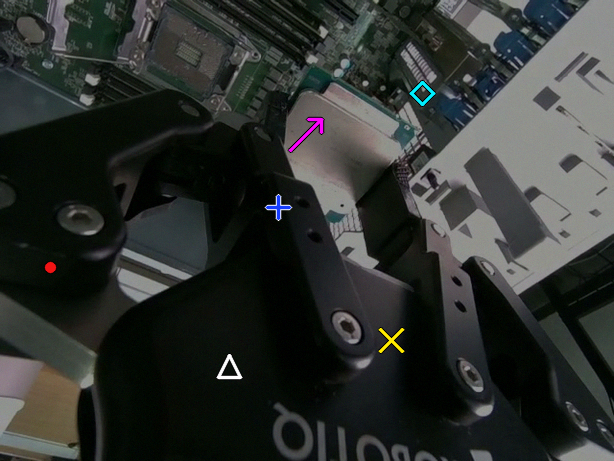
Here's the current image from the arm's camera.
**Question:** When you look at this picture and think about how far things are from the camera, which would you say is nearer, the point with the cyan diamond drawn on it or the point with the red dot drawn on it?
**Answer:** The point with the red dot drawn on it.

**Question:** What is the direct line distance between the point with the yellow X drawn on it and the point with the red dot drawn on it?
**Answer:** 67 millimeters.

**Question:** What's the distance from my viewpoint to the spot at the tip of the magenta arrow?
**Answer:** 144 millimeters.

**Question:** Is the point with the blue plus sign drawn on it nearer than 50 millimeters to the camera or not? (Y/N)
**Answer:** N.

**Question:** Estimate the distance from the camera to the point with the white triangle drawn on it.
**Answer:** 62 millimeters.

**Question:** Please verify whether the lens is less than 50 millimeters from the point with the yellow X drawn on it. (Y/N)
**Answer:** N.

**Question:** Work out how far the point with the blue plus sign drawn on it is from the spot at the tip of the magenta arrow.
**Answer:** 69 millimeters.

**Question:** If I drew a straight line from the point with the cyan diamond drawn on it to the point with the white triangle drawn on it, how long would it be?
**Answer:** 226 millimeters.

